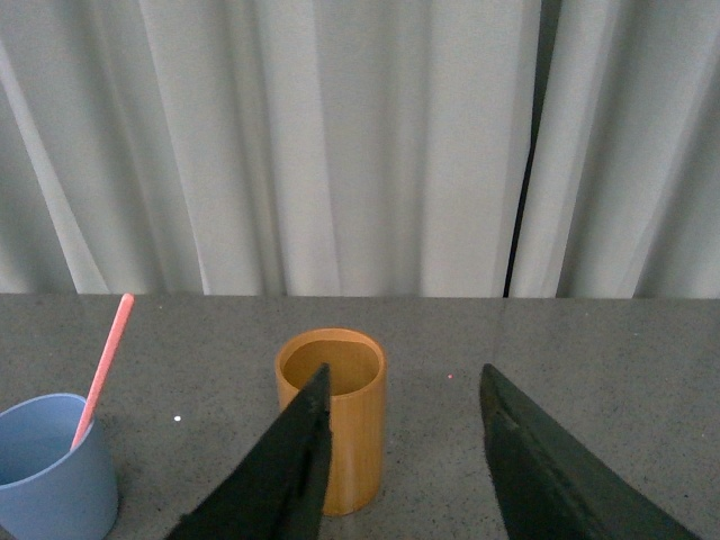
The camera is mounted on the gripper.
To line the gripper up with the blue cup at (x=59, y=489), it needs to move 20 centimetres to the left.
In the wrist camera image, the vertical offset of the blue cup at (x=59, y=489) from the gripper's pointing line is 19 centimetres down.
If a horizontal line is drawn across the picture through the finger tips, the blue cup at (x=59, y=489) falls below it.
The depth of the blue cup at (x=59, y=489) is 28 centimetres.
